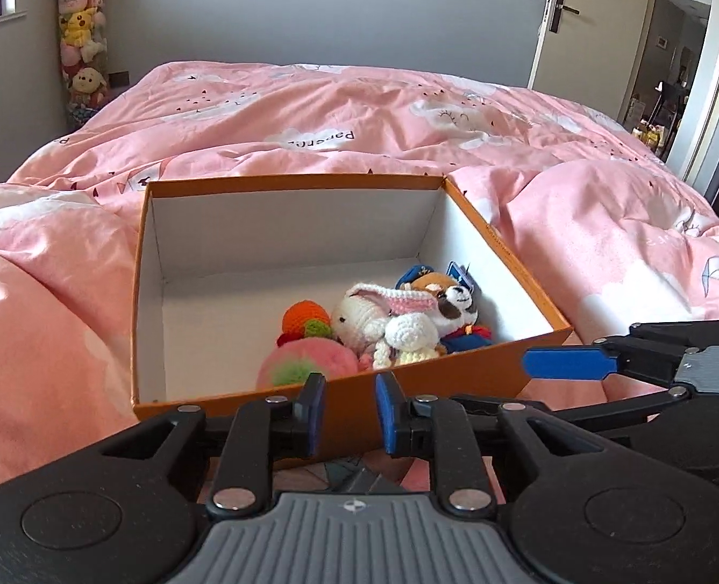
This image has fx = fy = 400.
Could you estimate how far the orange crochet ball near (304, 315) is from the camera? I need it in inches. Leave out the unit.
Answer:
13.1
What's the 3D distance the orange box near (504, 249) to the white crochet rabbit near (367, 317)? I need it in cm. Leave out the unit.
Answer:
13.5
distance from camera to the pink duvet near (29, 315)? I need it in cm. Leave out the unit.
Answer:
22.5
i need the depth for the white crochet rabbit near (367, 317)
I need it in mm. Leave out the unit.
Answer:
318
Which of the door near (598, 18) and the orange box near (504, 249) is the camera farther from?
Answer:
door
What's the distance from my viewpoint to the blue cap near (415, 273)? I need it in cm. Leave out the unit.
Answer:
36.8
